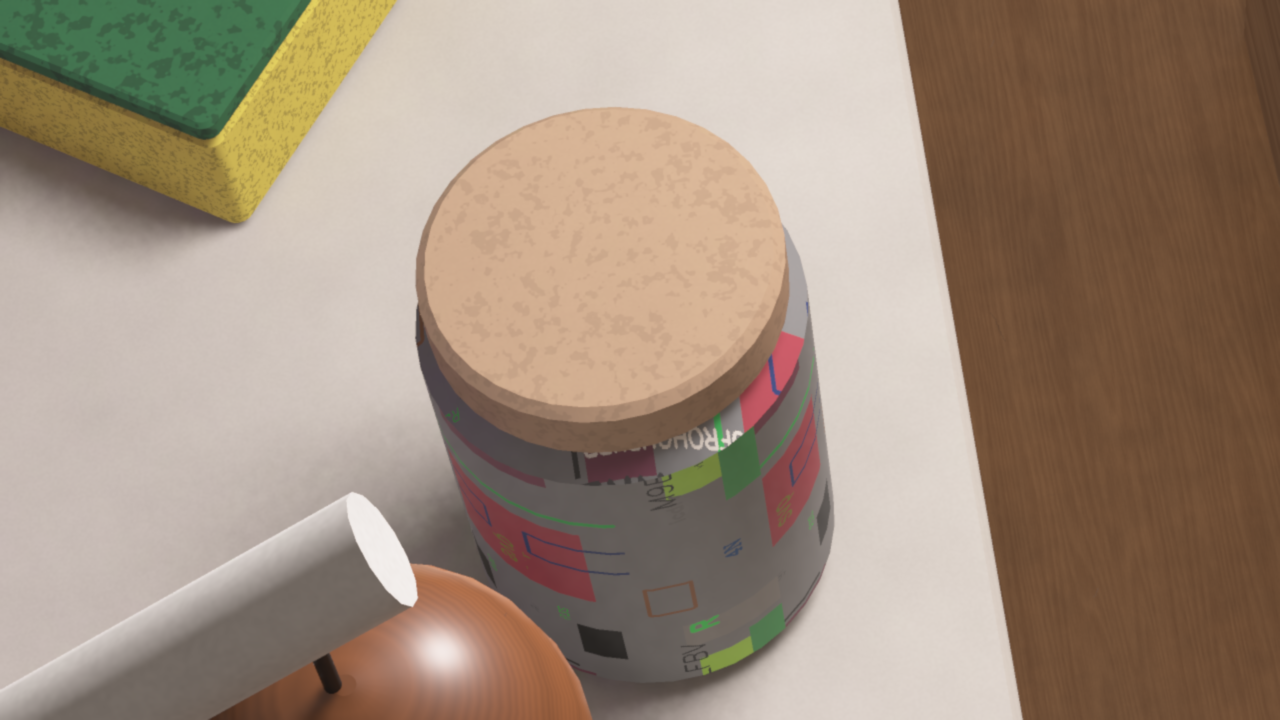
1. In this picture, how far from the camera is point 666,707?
about 708 millimetres
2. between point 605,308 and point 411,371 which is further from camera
point 411,371
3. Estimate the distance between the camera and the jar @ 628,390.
about 621 millimetres
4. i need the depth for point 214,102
about 748 millimetres
